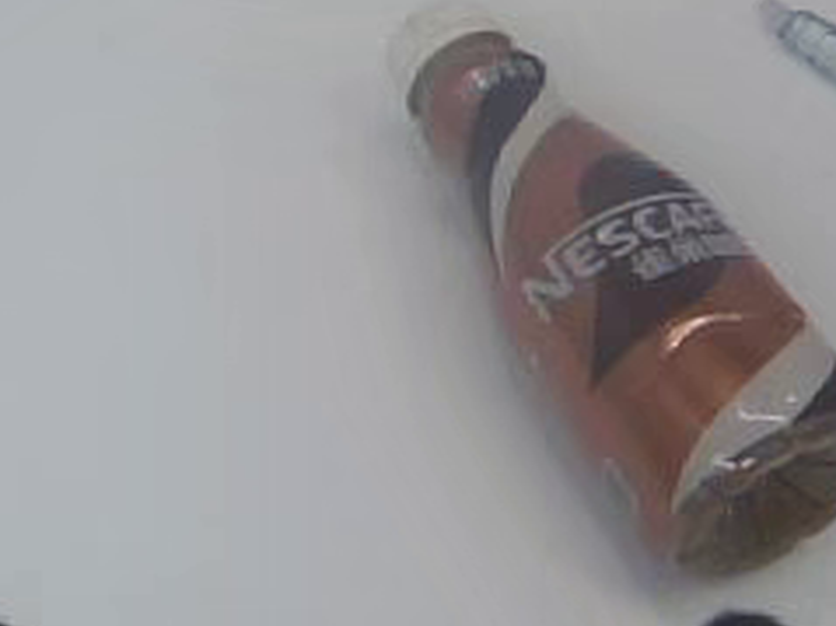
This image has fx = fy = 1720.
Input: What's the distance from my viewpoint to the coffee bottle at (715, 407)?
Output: Roughly 357mm.
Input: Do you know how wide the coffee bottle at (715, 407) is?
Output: Roughly 54mm.
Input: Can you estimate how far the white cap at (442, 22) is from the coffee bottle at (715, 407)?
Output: Roughly 143mm.
